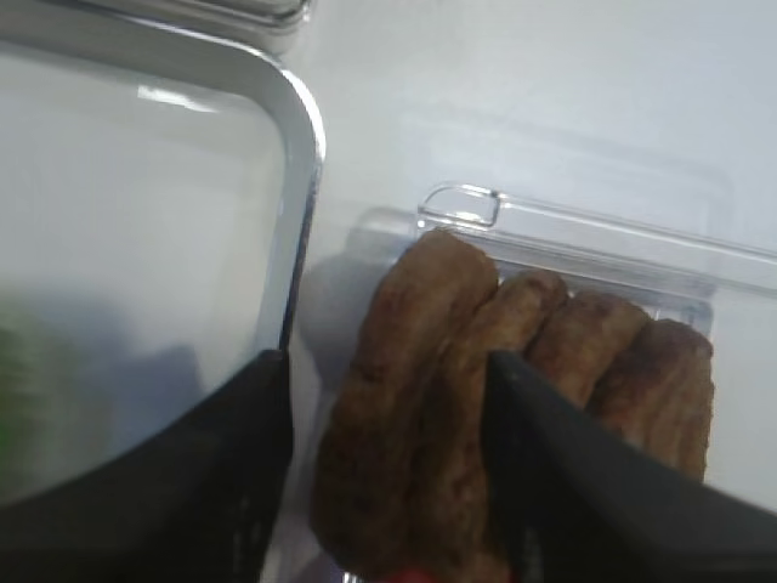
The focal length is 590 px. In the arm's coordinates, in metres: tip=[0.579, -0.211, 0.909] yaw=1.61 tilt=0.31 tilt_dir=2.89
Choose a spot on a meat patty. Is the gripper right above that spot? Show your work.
Meat patty: at (584, 337)
Spot straight below the gripper: (389, 394)
Offset right in the image ≈ 0.054 m
Offset up in the image ≈ 0.006 m
Image right, in the arm's axes = (cos(yaw), sin(yaw)) = (cos(1.61), sin(1.61)) = (-0.039, 0.999)
Image up, in the arm's axes = (-sin(yaw), cos(yaw)) = (-0.999, -0.039)
Move = offset right × image right + offset up × image up = 0.054 × (-0.039, 0.999) + 0.006 × (-0.999, -0.039) = (-0.008, 0.054) m
Goal = tip + move = (0.579, -0.211) + (-0.008, 0.054) = (0.571, -0.157) m
Distance to move = √((-0.008)² + 0.054²) = 0.055 m
Lined up (within 0.02 m)? 0.055 ≥ 0.02, so no
